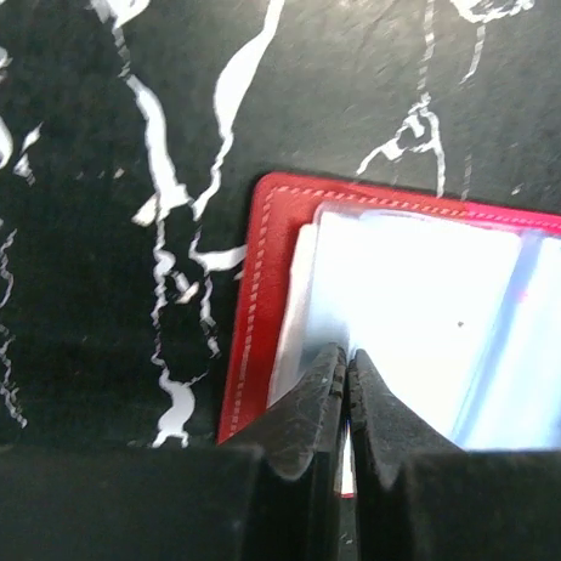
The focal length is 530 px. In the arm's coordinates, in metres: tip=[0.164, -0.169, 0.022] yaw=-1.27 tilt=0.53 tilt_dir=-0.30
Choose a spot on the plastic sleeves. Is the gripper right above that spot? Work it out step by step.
Plastic sleeves: pixel (420, 305)
Going straight down, the gripper lands at: (336, 344)
Gap right in the image ~ 0.023 m
Gap up in the image ~ 0.013 m
Image right, in the arm's axes = (cos(yaw), sin(yaw)) = (cos(-1.27), sin(-1.27)) = (0.296, -0.955)
Image up, in the arm's axes = (-sin(yaw), cos(yaw)) = (0.955, 0.296)
Move = gap right * image right + gap up * image up = 0.023 * (0.296, -0.955) + 0.013 * (0.955, 0.296) = (0.019, -0.018) m
Goal = tip + move = (0.164, -0.169) + (0.019, -0.018) = (0.183, -0.187) m
Distance to move = sqrt(0.019**2 + (-0.018)**2) = 0.026 m
Lined up (within 0.02 m)? 0.026 >= 0.02, so no
